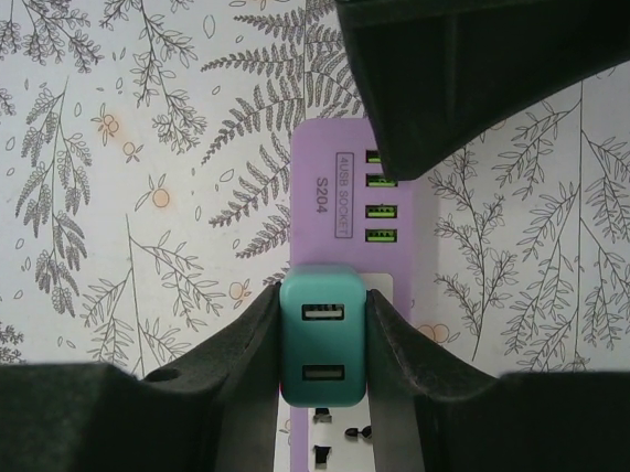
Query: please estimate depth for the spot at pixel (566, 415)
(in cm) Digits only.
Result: 3.1
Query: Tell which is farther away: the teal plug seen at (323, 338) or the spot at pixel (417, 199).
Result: spot at pixel (417, 199)
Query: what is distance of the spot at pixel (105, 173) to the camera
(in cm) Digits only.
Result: 21.0
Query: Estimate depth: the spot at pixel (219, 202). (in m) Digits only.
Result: 0.206
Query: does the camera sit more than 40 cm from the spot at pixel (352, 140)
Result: No
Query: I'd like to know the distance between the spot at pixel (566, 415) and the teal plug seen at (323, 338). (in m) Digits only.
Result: 0.098
